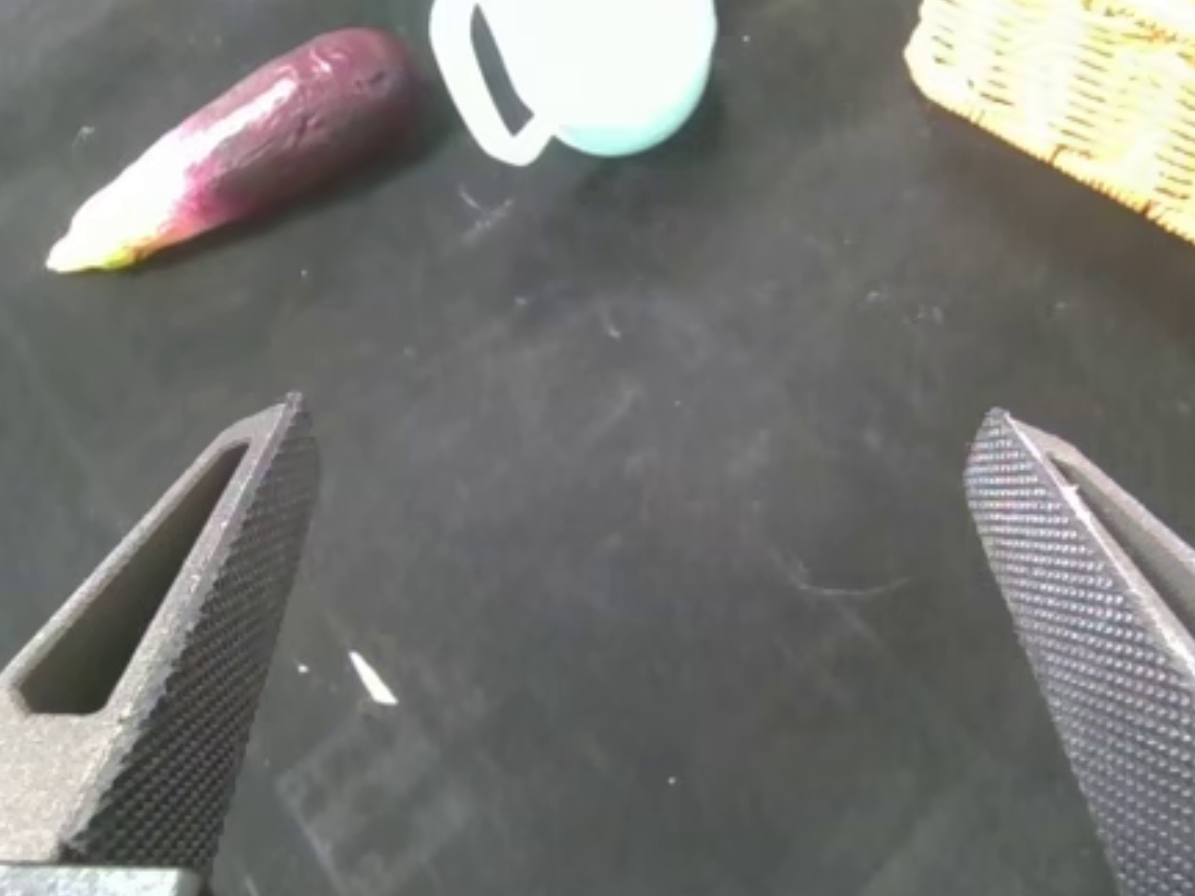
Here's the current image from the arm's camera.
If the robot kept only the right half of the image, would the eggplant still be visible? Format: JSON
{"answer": "no"}
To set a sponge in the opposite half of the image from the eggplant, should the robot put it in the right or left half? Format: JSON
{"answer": "right"}
